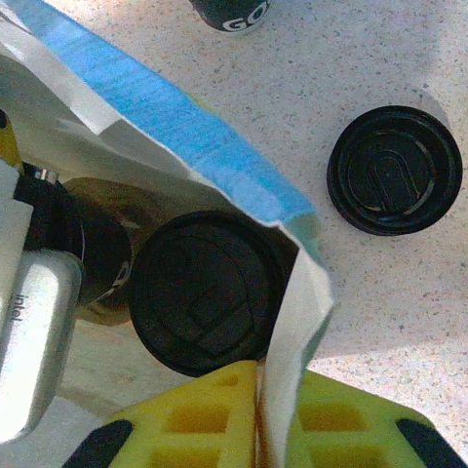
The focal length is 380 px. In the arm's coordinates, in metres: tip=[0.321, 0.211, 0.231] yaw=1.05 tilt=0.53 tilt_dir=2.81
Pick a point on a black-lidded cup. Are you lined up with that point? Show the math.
Black-lidded cup: at (231, 17)
Where the gripper would land: (282, 319)
Gap right in the picture ≈ -0.039 m
Gap up in the picture ≈ 0.215 m
Picture right, in the arm's axes = (cos(yaw), sin(yaw)) = (cos(1.05), sin(1.05)) = (0.498, 0.867)
Picture up, in the arm's axes = (-sin(yaw), cos(yaw)) = (-0.867, 0.498)
Move = gap right × picture right + gap up × picture up = -0.039 × (0.498, 0.867) + 0.215 × (-0.867, 0.498) = (-0.206, 0.073) m
New position = tip + move = (0.321, 0.211) + (-0.206, 0.073) = (0.115, 0.284) m
Distance to move = √((-0.206)² + 0.073²) = 0.219 m
Lined up (within 0.02 m)? 0.219 ≥ 0.02, so no
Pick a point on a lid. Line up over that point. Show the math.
Lid: at (396, 163)
Where the gripper would land: (282, 319)
Gap right in the picture ≈ 0.081 m
Gap up in the picture ≈ 0.098 m
Picture right, in the arm's axes = (cos(yaw), sin(yaw)) = (cos(1.05), sin(1.05)) = (0.498, 0.867)
Picture up, in the arm's axes = (-sin(yaw), cos(yaw)) = (-0.867, 0.498)
Move = gap right × picture right + gap up × picture up = 0.081 × (0.498, 0.867) + 0.098 × (-0.867, 0.498) = (-0.045, 0.119) m
New position = tip + move = (0.321, 0.211) + (-0.045, 0.119) = (0.276, 0.330) m
Distance to move = √((-0.045)² + 0.119²) = 0.127 m
Lined up before moving (within 0.02 m)? 0.127 ≥ 0.02, so no
